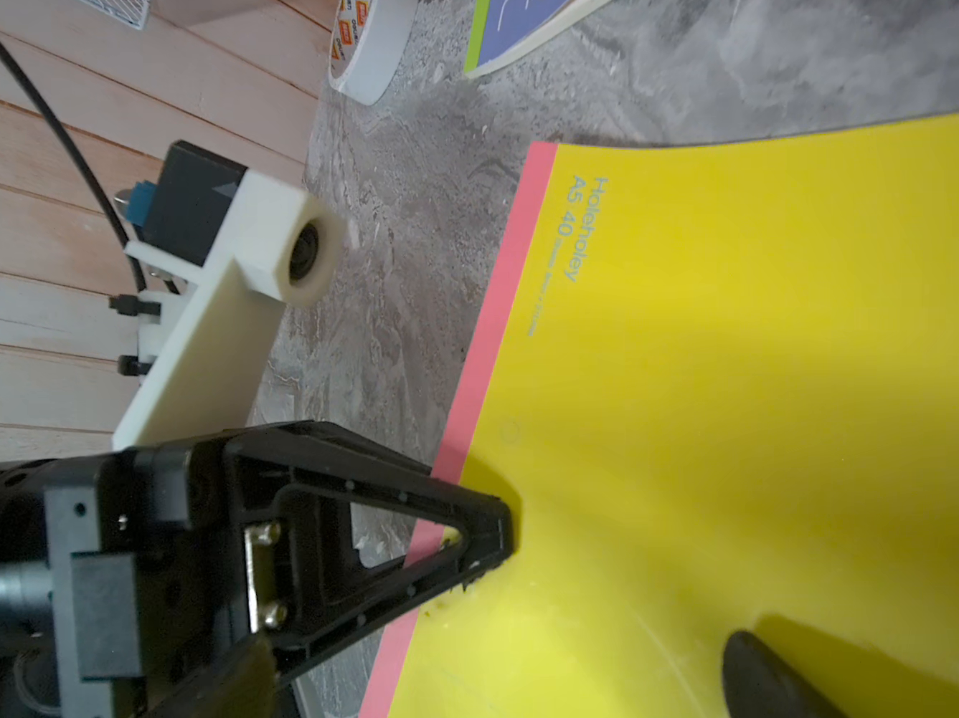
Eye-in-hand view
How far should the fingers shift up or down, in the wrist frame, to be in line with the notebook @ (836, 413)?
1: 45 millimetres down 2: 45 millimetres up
2
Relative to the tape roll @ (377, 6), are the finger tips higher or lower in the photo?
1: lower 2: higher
1
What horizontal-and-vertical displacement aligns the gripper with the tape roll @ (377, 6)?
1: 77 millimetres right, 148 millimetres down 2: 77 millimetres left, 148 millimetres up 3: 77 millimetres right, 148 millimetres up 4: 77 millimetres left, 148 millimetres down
2
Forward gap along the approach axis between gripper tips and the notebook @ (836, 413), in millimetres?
15 millimetres
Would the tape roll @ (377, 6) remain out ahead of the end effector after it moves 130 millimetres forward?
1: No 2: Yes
2
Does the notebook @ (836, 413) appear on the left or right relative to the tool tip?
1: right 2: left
1
